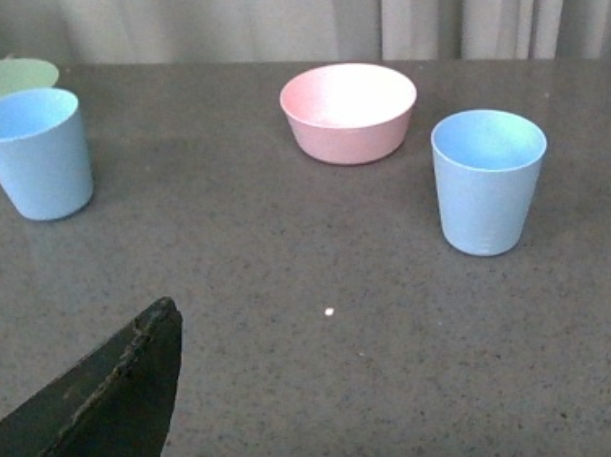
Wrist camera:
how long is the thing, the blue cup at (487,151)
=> approximately 10.3cm
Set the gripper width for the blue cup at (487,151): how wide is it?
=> approximately 6.5cm
